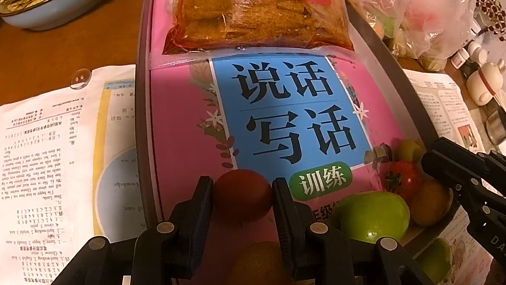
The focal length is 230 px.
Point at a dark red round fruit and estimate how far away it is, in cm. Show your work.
Location: (243, 195)
Endpoints: (242, 169), (242, 223)
Apparent size = 223 - 169 = 54 px
Actual size ≈ 2.7 cm
Depth = focal length * actual size / apparent size = 230 * 2.7 / 54 = 11.5 cm
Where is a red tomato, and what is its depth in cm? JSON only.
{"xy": [404, 179], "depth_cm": 13.5}
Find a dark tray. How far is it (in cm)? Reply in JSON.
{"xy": [143, 107], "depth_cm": 12.8}
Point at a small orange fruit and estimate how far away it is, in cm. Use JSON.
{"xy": [430, 203], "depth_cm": 12.0}
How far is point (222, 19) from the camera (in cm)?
16.7
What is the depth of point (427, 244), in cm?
10.5
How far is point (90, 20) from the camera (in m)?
0.195
